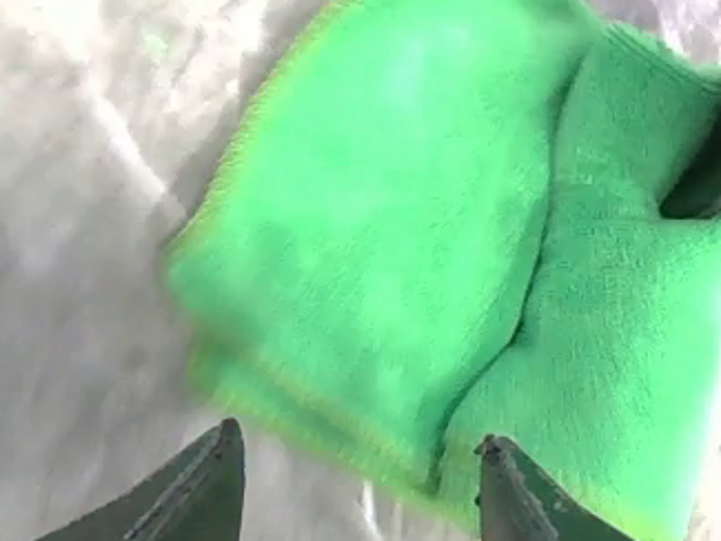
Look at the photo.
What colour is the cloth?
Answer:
Bright green
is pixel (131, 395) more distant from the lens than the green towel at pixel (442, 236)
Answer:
no
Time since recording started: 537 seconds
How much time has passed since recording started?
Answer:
537 seconds
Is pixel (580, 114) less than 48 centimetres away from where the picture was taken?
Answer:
yes
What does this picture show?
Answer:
A crumpled, folded piece of soft cloth lies on a mottled grey surface, with the two dark tips of a gripper at the bottom edge.
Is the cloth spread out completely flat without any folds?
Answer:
No, the cloth is folded and creased.
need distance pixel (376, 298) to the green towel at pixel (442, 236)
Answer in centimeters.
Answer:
That's roughly 2.6 centimetres.
